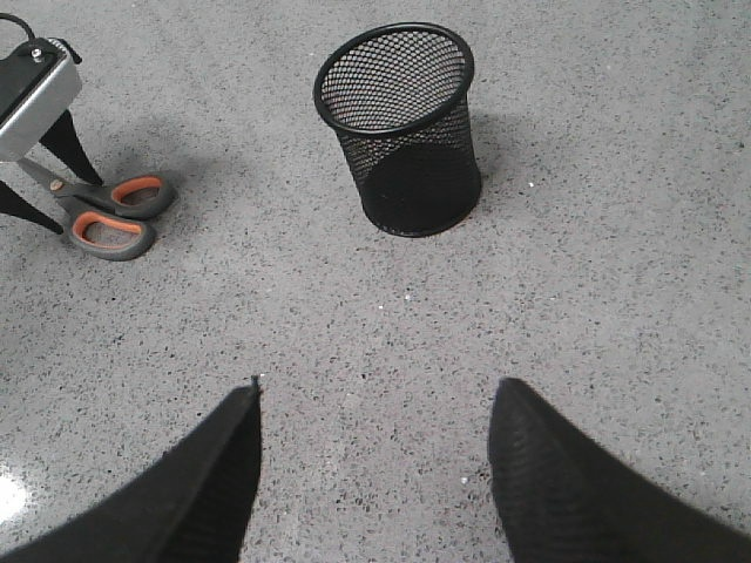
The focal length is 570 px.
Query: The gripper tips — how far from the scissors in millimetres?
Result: 403 mm
